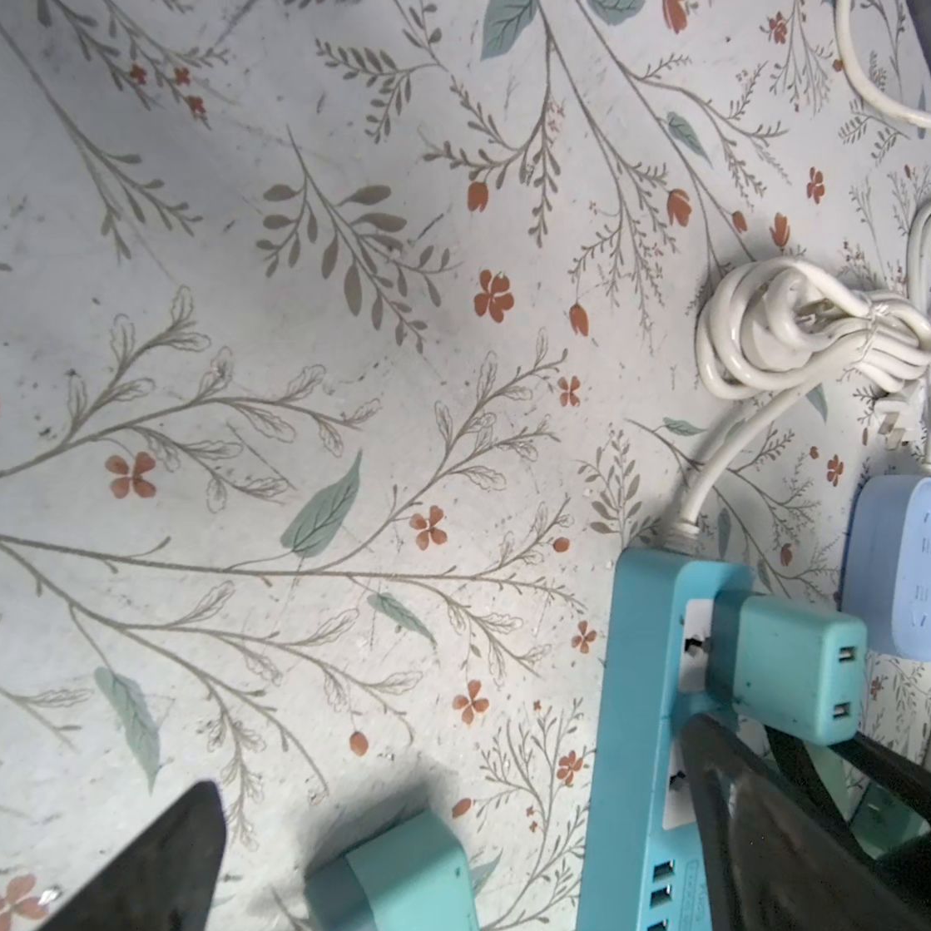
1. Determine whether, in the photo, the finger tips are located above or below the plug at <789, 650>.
below
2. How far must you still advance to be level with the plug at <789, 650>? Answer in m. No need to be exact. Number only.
0.09
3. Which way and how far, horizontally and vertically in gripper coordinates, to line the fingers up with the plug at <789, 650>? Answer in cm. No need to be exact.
right: 11; down: 4
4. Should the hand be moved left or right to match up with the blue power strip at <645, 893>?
right
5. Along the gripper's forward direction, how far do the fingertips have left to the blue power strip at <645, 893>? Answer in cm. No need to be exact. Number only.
6
